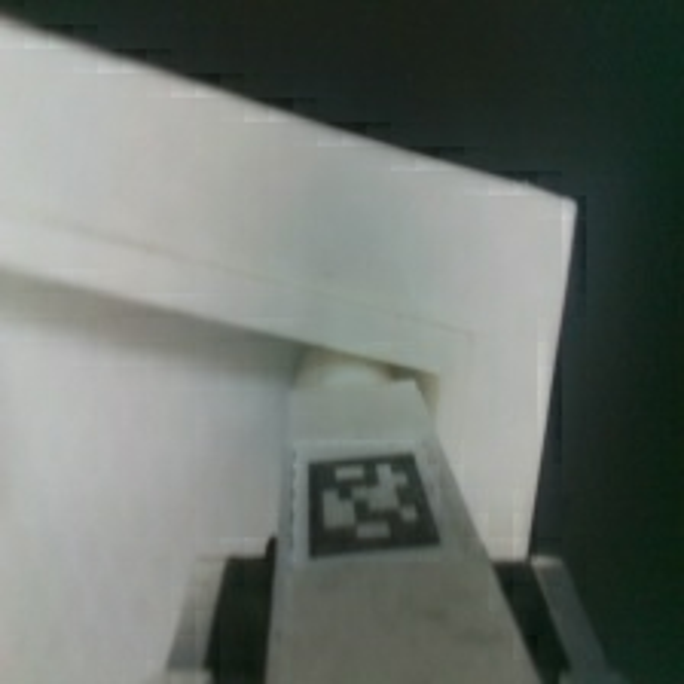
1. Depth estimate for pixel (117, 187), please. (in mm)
104 mm.
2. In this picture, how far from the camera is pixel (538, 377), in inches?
4.5 in.
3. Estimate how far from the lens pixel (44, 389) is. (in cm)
13.7 cm.
